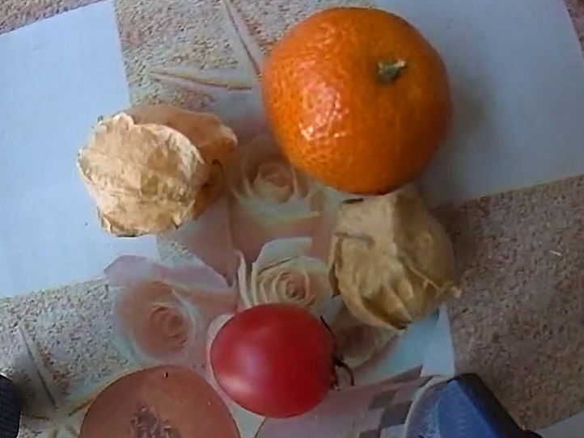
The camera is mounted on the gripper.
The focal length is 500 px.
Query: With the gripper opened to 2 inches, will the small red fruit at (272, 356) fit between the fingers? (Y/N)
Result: Y.
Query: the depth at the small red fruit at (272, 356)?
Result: Around 3.6 inches.
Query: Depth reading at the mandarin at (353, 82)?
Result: Around 3.1 inches.
